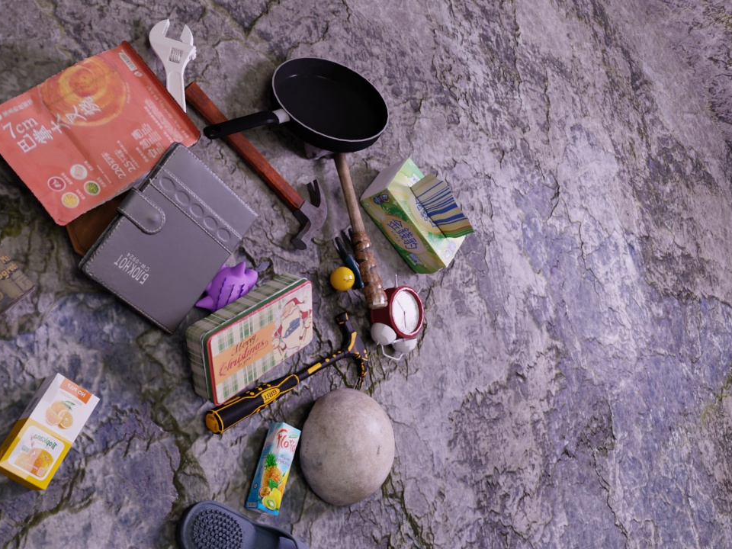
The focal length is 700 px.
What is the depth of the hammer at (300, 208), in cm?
109.9
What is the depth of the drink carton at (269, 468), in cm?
98.5
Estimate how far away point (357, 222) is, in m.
1.159
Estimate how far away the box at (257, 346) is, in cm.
98.2
